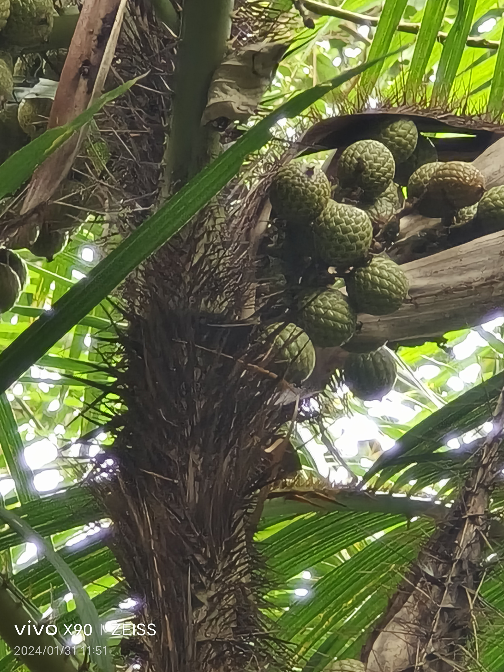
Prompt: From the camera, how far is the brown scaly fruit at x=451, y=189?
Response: 65.7 centimetres

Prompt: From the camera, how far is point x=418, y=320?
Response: 65.9 centimetres

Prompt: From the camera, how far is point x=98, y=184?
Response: 63.8 centimetres

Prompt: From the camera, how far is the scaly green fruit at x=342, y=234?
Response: 61.2 centimetres

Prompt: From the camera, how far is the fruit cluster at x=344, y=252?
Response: 61.5 centimetres

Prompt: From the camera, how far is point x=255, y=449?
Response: 58.4 centimetres

